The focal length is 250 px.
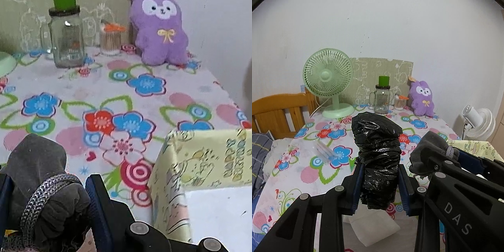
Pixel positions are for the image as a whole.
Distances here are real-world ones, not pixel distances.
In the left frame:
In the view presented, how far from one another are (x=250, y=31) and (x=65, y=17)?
0.621 m

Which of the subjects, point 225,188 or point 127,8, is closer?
point 225,188

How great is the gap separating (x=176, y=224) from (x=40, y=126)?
28.7 centimetres

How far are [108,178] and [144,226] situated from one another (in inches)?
9.39

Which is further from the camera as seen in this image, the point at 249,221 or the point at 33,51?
the point at 33,51

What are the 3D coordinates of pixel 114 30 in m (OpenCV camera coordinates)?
(-0.019, -0.225, 0.558)

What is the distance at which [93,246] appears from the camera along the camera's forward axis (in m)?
0.233

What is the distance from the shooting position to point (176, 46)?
565 millimetres

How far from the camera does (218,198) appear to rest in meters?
0.285

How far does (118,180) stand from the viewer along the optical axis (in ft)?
1.037

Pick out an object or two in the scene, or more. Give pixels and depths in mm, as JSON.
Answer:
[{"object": "yellow box", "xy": [247, 201], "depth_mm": 282}, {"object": "floral table", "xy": [130, 93], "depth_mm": 479}]

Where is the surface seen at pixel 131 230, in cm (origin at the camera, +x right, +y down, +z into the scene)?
(0.4, 3.5, 8.0)

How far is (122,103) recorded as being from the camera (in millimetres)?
451

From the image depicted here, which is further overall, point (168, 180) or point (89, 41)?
point (89, 41)

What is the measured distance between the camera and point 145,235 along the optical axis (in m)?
0.079

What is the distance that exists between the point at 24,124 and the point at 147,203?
243 millimetres

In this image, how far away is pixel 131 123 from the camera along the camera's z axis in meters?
0.407

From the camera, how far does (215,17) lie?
68.3 cm
